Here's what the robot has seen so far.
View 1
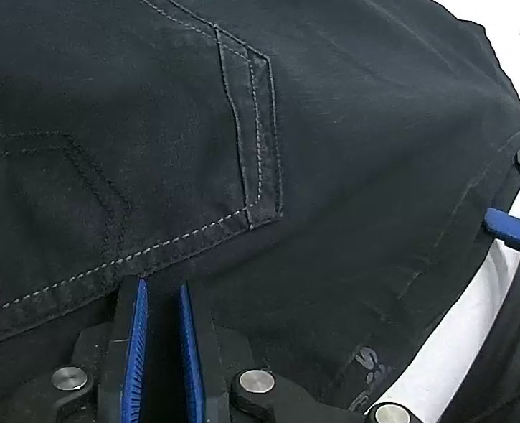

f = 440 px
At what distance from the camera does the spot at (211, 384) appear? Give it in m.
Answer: ~0.084 metres.
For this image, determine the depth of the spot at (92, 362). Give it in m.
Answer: ~0.086 metres.
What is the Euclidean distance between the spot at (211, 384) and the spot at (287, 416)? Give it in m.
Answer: ~0.018 metres.
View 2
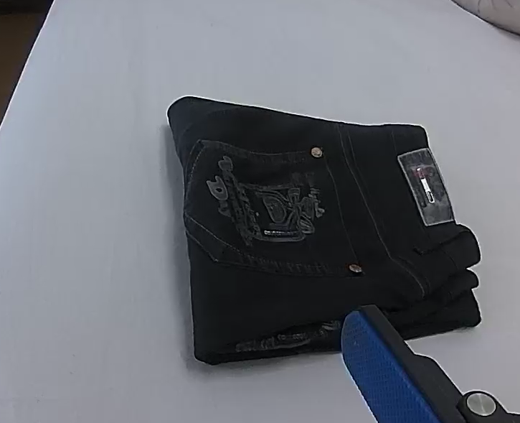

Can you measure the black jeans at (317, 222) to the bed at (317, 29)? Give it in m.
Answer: ~0.433 metres.
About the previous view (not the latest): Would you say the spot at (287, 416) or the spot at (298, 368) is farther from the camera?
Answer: The spot at (298, 368).
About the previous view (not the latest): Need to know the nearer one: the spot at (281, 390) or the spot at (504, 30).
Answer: The spot at (281, 390).
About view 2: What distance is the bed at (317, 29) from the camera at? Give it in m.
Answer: ~0.655 metres.
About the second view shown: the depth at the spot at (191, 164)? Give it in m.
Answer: ~0.350 metres.
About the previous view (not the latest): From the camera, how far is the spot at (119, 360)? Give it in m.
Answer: ~0.086 metres.
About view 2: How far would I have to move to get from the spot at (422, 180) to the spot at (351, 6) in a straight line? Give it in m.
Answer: ~0.520 metres.
